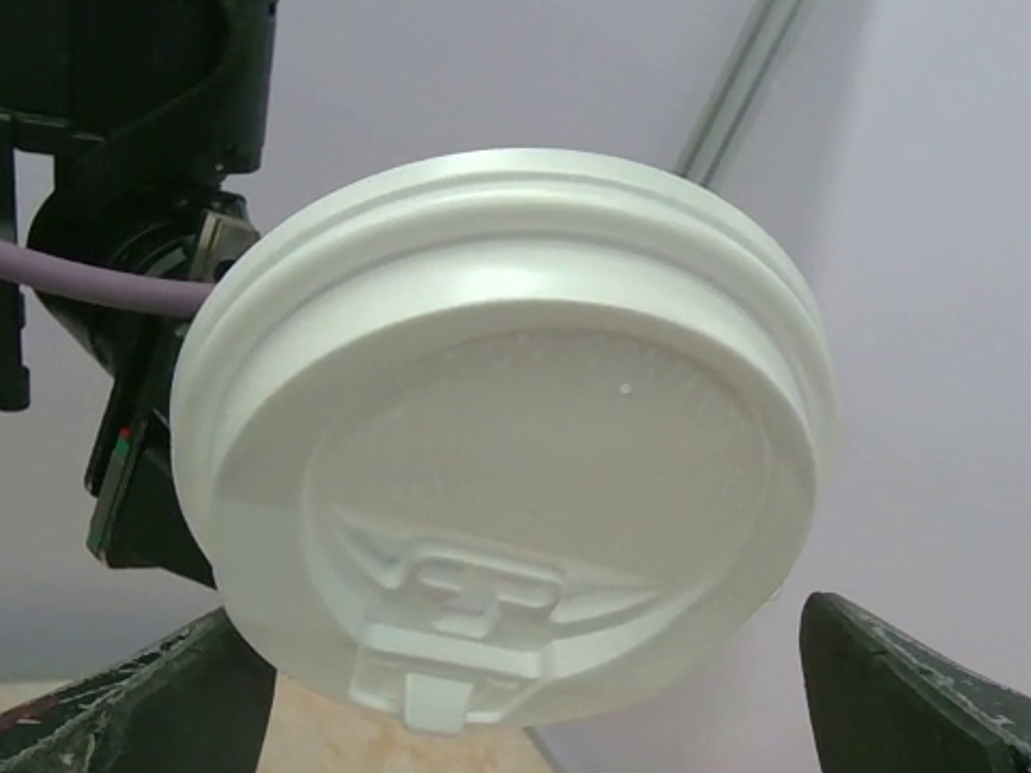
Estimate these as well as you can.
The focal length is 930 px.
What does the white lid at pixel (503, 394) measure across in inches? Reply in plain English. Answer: Side to side, the width of the white lid at pixel (503, 394) is about 3.1 in.
